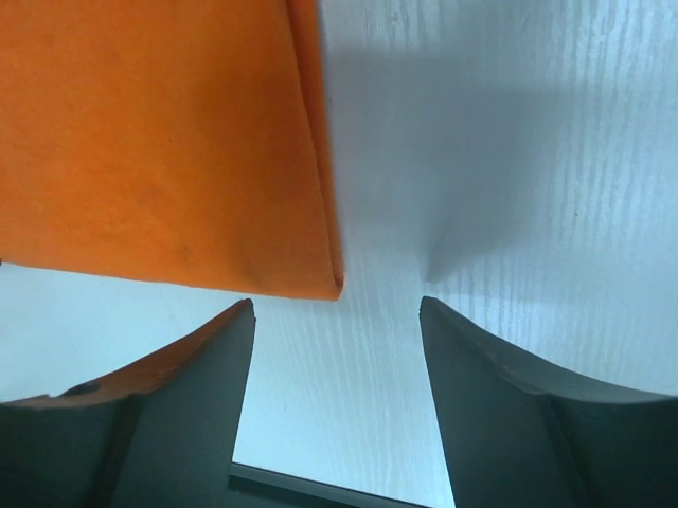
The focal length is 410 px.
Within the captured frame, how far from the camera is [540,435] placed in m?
0.061

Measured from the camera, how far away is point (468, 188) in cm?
13.1

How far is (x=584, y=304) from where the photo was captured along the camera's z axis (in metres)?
0.140

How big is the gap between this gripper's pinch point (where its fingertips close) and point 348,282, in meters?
0.019

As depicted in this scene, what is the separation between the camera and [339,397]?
0.683ft

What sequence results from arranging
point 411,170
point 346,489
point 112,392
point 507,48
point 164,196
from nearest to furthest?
point 112,392
point 507,48
point 411,170
point 164,196
point 346,489

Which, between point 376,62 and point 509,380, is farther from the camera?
point 376,62

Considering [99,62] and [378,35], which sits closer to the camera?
[378,35]

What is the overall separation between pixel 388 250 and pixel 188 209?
7.8 cm

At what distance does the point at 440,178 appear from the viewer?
0.433 ft

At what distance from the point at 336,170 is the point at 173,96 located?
0.193 feet

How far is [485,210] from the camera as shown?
133mm

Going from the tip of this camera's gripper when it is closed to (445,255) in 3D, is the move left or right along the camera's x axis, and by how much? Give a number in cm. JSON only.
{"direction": "right", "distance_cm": 3.9}

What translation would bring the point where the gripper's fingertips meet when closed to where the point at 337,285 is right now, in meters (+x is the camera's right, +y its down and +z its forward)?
(0.000, -0.008, 0.012)

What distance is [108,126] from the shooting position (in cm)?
14.8

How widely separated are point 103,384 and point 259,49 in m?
0.097

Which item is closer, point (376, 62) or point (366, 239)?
point (376, 62)

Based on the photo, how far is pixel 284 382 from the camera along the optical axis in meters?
0.216

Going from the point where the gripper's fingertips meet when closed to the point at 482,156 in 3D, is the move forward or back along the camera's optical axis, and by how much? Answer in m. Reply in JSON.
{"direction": "back", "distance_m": 0.025}

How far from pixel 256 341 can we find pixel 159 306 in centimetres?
5.6

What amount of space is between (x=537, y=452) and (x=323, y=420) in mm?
175

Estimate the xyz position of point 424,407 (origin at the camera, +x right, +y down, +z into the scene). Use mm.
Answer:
(39, 70, 193)

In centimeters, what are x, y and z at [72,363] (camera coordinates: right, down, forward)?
(-18.4, 7.1, 28.1)

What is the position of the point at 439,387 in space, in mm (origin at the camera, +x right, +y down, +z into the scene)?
(30, 39, 125)

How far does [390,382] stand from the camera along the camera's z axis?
0.626 ft

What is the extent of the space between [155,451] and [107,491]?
10 millimetres

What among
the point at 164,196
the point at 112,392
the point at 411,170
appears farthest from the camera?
the point at 164,196
